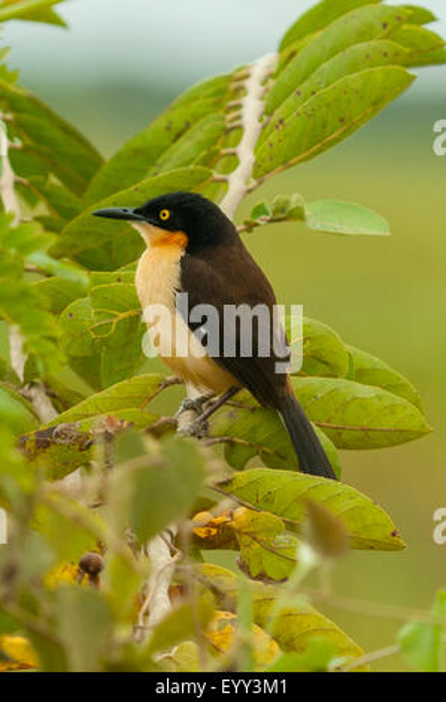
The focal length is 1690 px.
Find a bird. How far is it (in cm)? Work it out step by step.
Location: (218, 287)
Endpoints: (149, 200), (316, 475)
Size in the image = sqrt((316 - 149)^2 + (475 - 200)^2) = 322 px
True size ≈ 20.8 cm
Depth = focal length * true size / size in the image = 1690 * 20.8 / 322 = 109.2 cm
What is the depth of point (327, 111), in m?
0.951
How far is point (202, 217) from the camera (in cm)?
112.0
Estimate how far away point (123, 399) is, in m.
0.859
